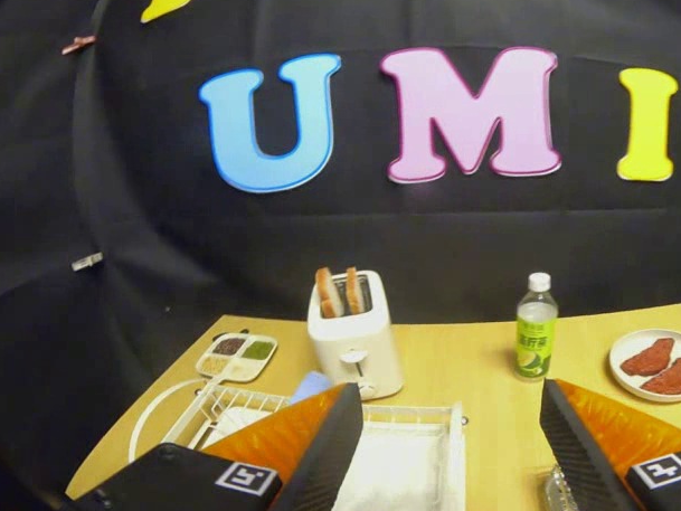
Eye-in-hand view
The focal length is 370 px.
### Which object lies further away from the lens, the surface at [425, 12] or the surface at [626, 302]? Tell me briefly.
The surface at [626, 302] sits farther back.

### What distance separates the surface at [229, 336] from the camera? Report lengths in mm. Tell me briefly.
788 mm.

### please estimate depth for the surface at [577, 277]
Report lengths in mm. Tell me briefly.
698 mm or so.

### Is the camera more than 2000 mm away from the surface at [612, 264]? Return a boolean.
False

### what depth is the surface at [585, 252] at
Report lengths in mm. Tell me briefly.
It's roughly 672 mm from the lens.

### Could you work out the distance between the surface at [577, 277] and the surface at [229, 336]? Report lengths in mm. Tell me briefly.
Best guess: 803 mm.

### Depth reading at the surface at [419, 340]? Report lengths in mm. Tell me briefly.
I'd estimate 700 mm.

